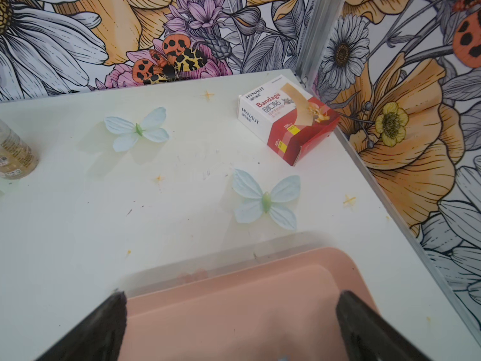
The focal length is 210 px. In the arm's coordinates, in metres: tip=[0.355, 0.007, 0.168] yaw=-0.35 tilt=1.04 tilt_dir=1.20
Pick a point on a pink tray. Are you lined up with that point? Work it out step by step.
Pink tray: pixel (259, 312)
Going straight down, the gripper lands at: (226, 317)
Error right in the picture ~ 0.036 m
Error up in the picture ~ 0.004 m
Picture right, in the arm's axes = (cos(yaw), sin(yaw)) = (cos(-0.35), sin(-0.35)) = (0.939, -0.343)
Picture up, in the arm's axes = (-sin(yaw), cos(yaw)) = (0.343, 0.939)
Move = error right * picture right + error up * picture up = 0.036 * (0.939, -0.343) + 0.004 * (0.343, 0.939) = (0.035, -0.009) m
New position = tip + move = (0.355, 0.007) + (0.035, -0.009) = (0.390, -0.002) m
Distance to move = sqrt(0.035**2 + (-0.009)**2) = 0.036 m
Lined up (within 0.02 m)? 0.036 >= 0.02, so no
